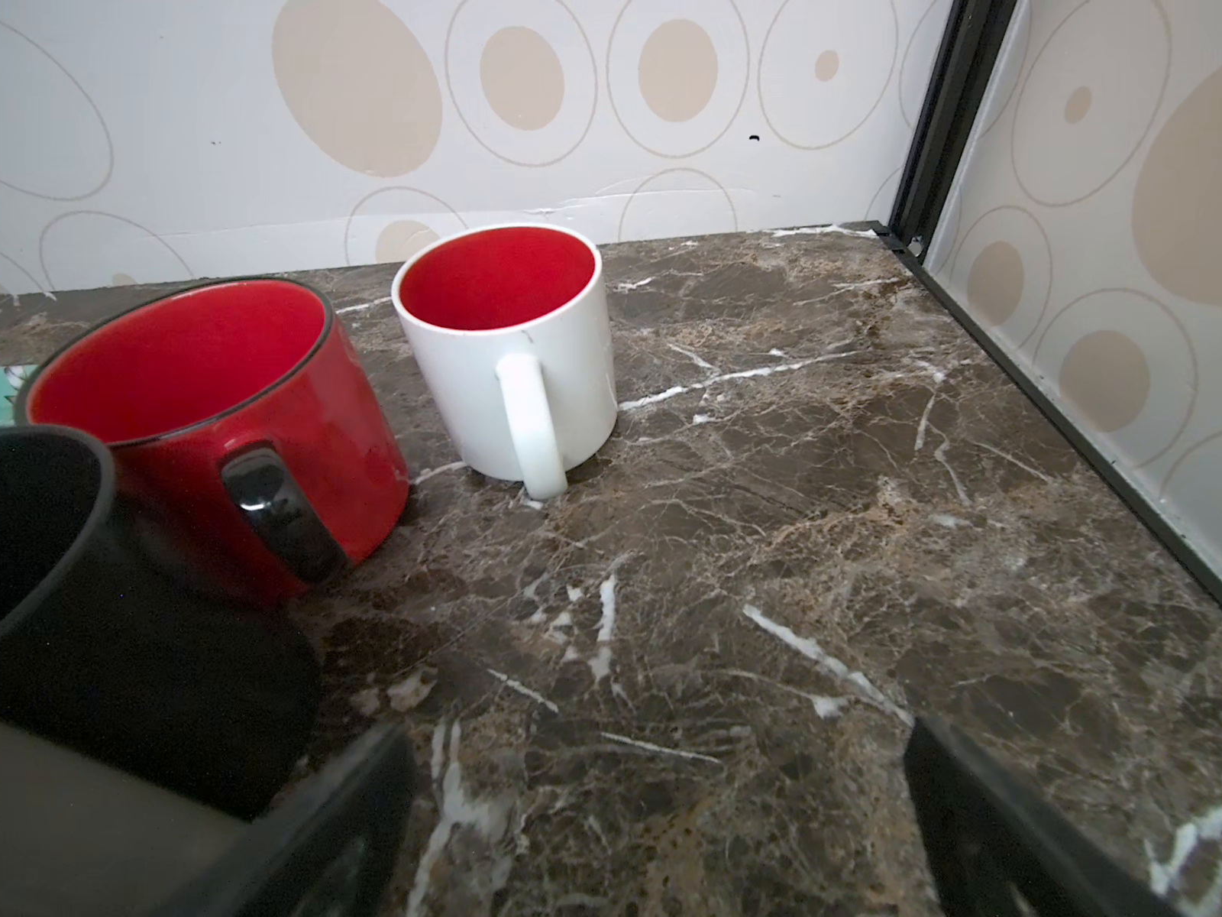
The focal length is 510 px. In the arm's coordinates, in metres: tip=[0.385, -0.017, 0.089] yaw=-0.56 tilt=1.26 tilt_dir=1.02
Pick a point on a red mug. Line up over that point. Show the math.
Red mug: pixel (221, 387)
Spot straight below the gripper: (664, 843)
Gap right in the image ≈ -0.176 m
Gap up in the image ≈ 0.134 m
Image right, in the arm's axes = (cos(yaw), sin(yaw)) = (cos(-0.56), sin(-0.56)) = (0.847, -0.531)
Image up, in the arm's axes = (-sin(yaw), cos(yaw)) = (0.531, 0.847)
Move = gap right · image right + gap up · image up = -0.176 · (0.847, -0.531) + 0.134 · (0.531, 0.847) = (-0.078, 0.207) m
New position = tip + move = (0.385, -0.017) + (-0.078, 0.207) = (0.307, 0.190) m
Length of the move = √((-0.078)² + 0.207²) = 0.221 m
Lined up to begin with (within 0.02 m)? 0.221 ≥ 0.02, so no
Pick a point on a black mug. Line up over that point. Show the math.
Black mug: pixel (165, 679)
Spot straight below the gripper: (664, 843)
Gap right in the image ≈ -0.120 m
Gap up in the image ≈ 0.022 m
Image right, in the arm's axes = (cos(yaw), sin(yaw)) = (cos(-0.56), sin(-0.56)) = (0.847, -0.531)
Image up, in the arm's axes = (-sin(yaw), cos(yaw)) = (0.531, 0.847)
Move = gap right · image right + gap up · image up = -0.120 · (0.847, -0.531) + 0.022 · (0.531, 0.847) = (-0.090, 0.082) m
New position = tip + move = (0.385, -0.017) + (-0.090, 0.082) = (0.295, 0.065) m
Length of the move = √((-0.090)² + 0.082²) = 0.122 m
Lined up to begin with (within 0.02 m)? 0.122 ≥ 0.02, so no
